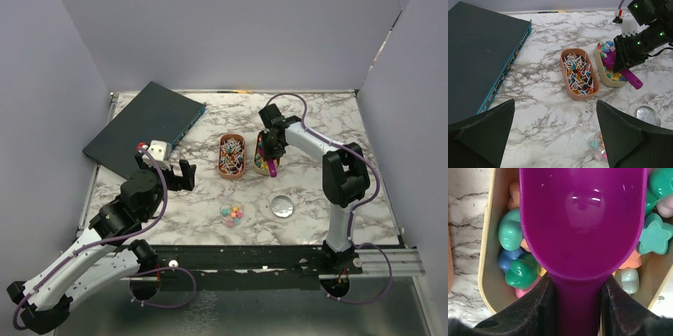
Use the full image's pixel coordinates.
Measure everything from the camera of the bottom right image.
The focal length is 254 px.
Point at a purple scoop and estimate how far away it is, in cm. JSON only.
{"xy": [584, 196], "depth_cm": 13.6}
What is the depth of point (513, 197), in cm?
14.4
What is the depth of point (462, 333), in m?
0.04
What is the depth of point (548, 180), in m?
0.13
